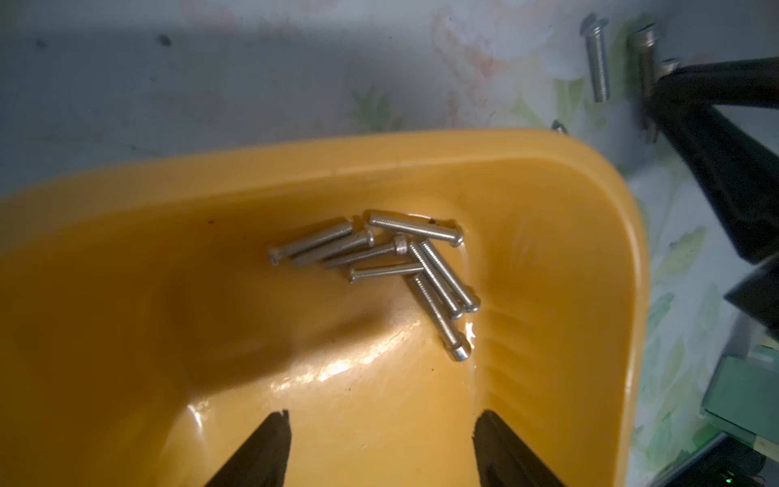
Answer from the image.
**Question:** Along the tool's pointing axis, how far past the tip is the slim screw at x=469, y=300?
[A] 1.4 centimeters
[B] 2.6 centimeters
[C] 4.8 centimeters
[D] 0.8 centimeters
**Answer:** [C] 4.8 centimeters

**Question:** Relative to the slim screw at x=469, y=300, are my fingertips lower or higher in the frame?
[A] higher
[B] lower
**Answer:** [B] lower

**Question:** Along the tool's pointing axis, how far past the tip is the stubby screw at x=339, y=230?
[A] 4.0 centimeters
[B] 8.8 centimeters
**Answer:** [A] 4.0 centimeters

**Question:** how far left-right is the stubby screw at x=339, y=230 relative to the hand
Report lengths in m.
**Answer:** left by 0.017 meters

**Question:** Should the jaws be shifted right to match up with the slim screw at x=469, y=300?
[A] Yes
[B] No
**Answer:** [A] Yes

